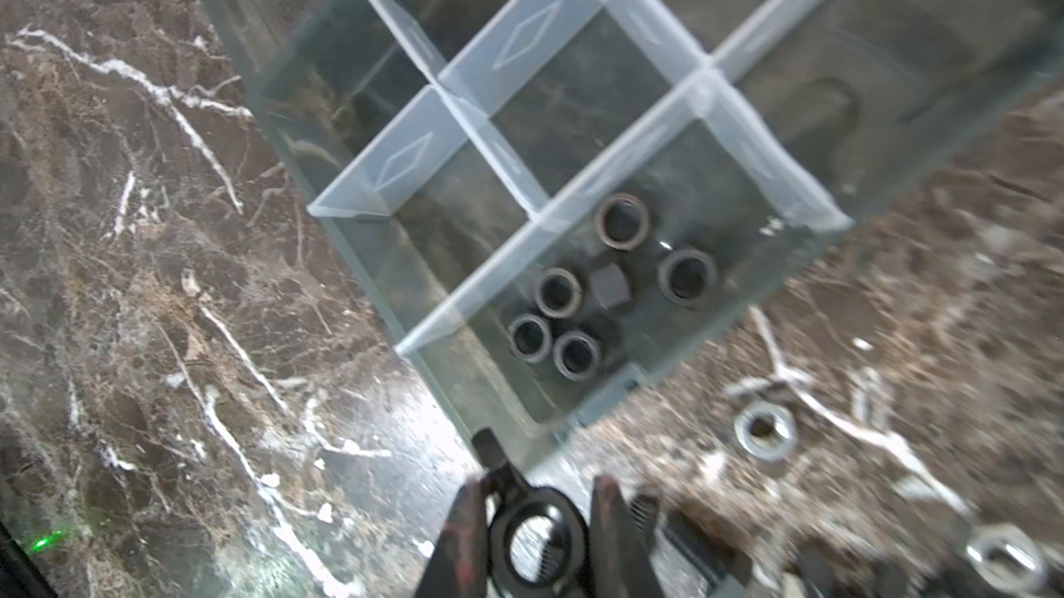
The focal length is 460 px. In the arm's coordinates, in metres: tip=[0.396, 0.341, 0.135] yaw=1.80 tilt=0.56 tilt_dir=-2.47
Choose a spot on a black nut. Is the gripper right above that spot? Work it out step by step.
Black nut: at (532, 588)
Spot straight below the gripper: (541, 508)
Gap right in the picture ≈ 0.005 m
Gap up in the picture ≈ -0.002 m
Picture right, in the arm's axes = (cos(yaw), sin(yaw)) = (cos(1.80), sin(1.80)) = (-0.227, 0.974)
Picture up, in the arm's axes = (-sin(yaw), cos(yaw)) = (-0.974, -0.227)
Move = gap right · picture right + gap up · picture up = 0.005 · (-0.227, 0.974) + (-0.002) · (-0.974, -0.227) = (0.001, 0.005) m
Target = tip + move = (0.396, 0.341) + (0.001, 0.005) = (0.397, 0.346) m
Length of the move = √(0.001² + 0.005²) = 0.005 m
Lined up (within 0.02 m)? 0.005 < 0.02, so yes
